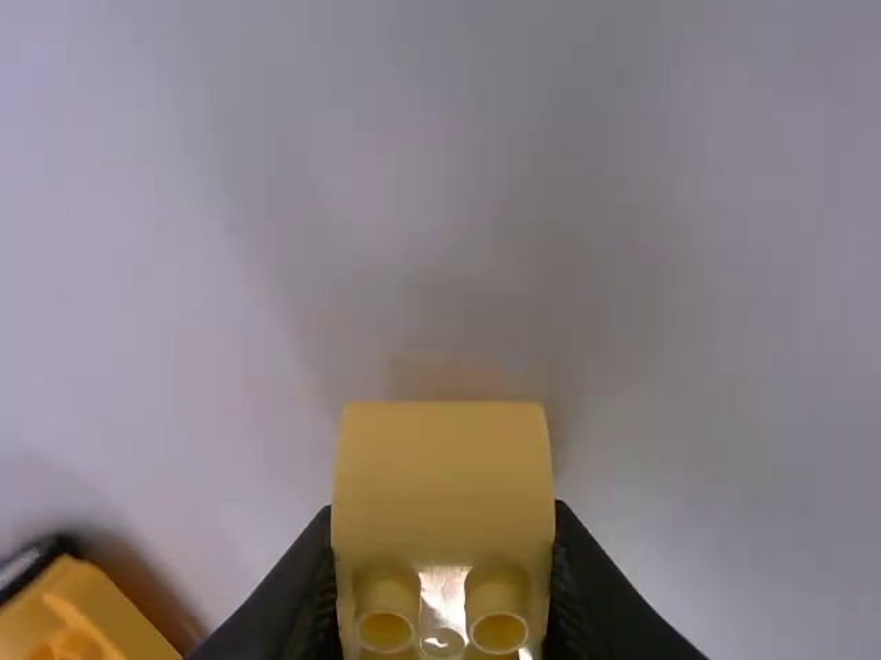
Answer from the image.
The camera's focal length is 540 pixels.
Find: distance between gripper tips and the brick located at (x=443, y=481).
about 2.3 centimetres
